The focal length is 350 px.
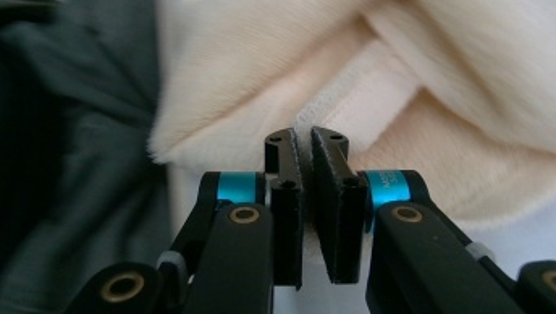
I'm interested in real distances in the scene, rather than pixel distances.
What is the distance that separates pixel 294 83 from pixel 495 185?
3.25 inches

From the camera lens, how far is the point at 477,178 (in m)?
0.13

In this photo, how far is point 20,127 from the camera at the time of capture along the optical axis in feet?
0.73

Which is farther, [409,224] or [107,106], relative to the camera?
[107,106]

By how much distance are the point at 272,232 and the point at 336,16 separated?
0.316 feet

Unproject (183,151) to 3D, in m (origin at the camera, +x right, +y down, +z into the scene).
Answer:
(-0.038, -0.002, 0.138)

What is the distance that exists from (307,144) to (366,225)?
47 millimetres

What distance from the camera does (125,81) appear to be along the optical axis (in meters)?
0.28

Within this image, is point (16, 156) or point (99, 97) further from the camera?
point (99, 97)

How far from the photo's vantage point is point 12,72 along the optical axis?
240mm

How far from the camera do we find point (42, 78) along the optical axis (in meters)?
0.27

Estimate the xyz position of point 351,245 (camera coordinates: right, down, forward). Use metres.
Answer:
(0.017, 0.020, 0.083)

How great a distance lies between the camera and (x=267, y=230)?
0.07 m

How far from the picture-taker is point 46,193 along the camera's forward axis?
8.90 inches

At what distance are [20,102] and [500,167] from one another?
0.912 feet

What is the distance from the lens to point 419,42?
0.13 metres

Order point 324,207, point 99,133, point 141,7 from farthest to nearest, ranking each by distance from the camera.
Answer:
point 141,7
point 99,133
point 324,207

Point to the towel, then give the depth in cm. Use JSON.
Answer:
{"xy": [443, 73], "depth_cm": 13.0}
